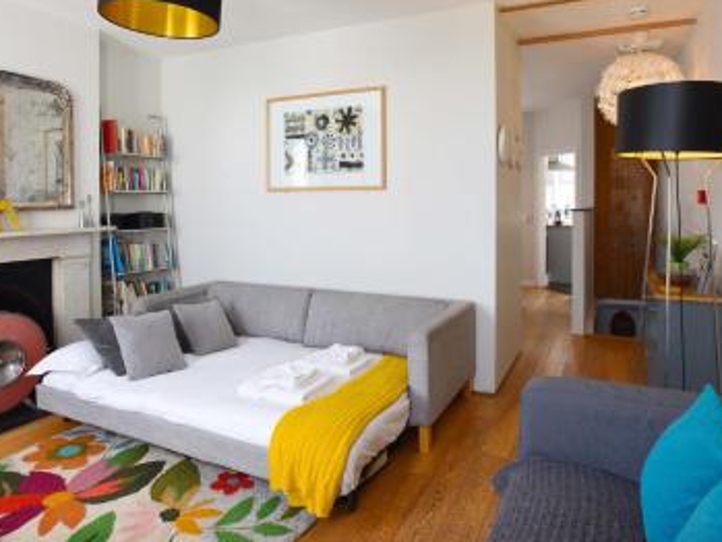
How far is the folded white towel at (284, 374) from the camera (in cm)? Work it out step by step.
Edge pixels: (256, 380), (320, 371)
True span ~ 32.5 cm
Apparent span = sqrt((320 - 256)**2 + (380 - 371)**2) = 65 px
Focal length ~ 500 px
Depth = focal length * true span / apparent span = 500 * 32.5 / 65 = 250.0 cm
